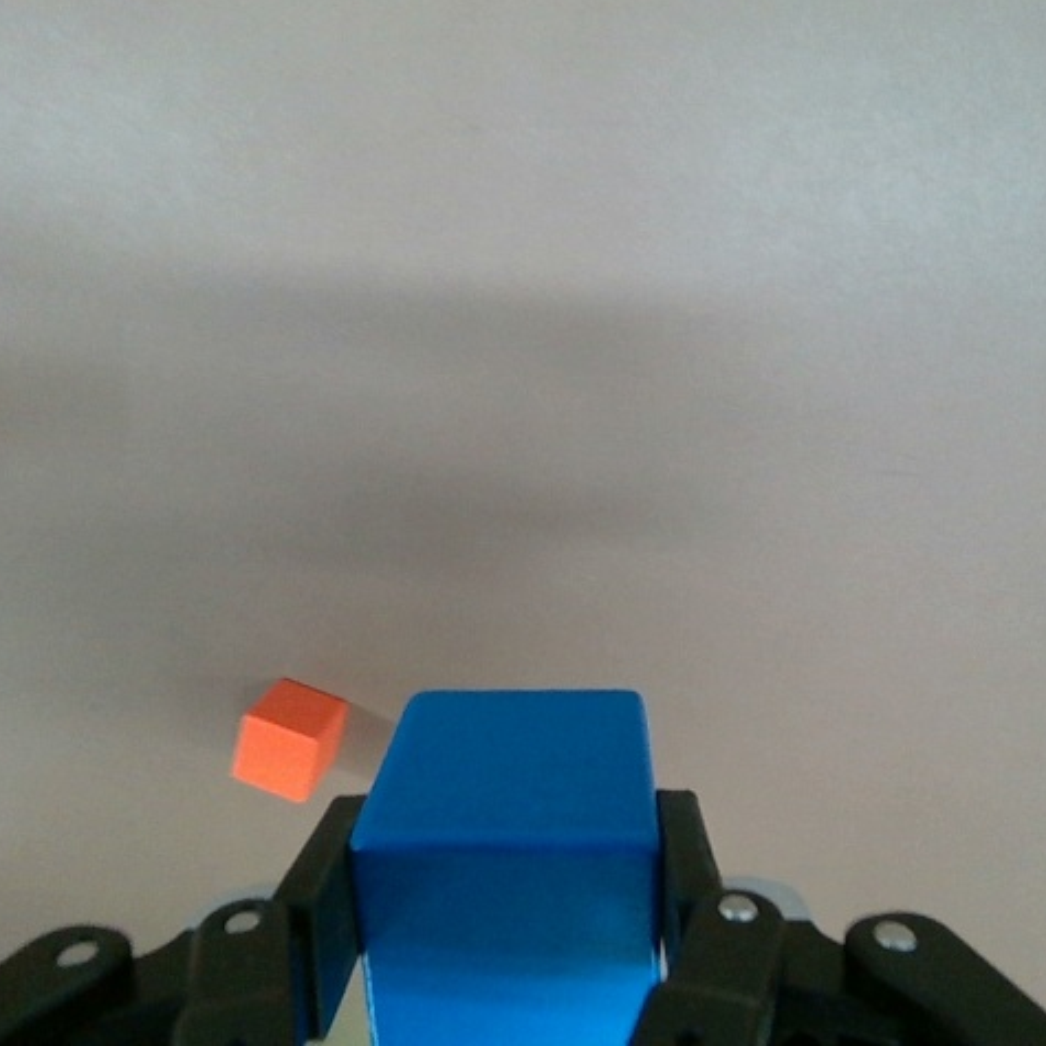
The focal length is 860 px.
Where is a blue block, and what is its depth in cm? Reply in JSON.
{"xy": [498, 782], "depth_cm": 14.4}
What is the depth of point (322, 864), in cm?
13.1
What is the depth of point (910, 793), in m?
0.52
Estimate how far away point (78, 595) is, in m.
0.57
